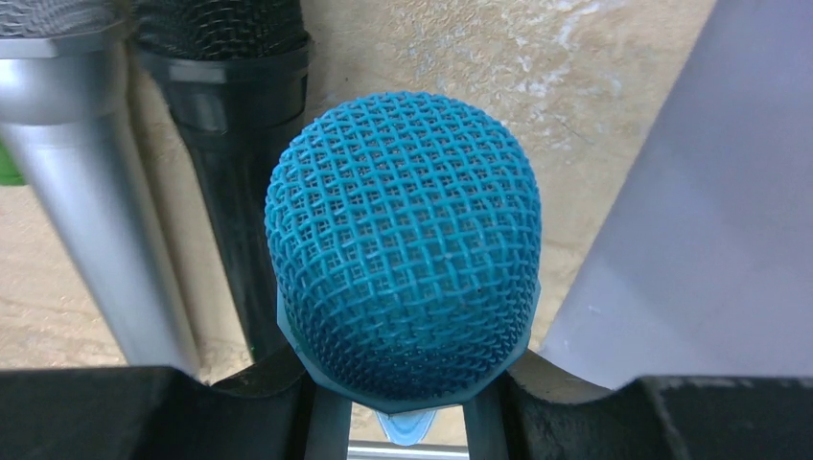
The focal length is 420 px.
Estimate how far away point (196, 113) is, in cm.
12.0
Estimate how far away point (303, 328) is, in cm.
7.8
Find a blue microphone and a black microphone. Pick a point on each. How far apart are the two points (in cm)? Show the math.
Blue microphone: pixel (405, 206), depth ≈ 7.1 cm
Black microphone: pixel (224, 48), depth ≈ 10.7 cm
Offset in the image plane ≈ 6.4 cm
Depth offset = 10.7 - 7.1 = 3.6 cm
Straight-line distance = √(offset in the image plane² + depth offset²) = √(6.4² + 3.6²) = 7.3 cm
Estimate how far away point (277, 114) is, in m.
0.127
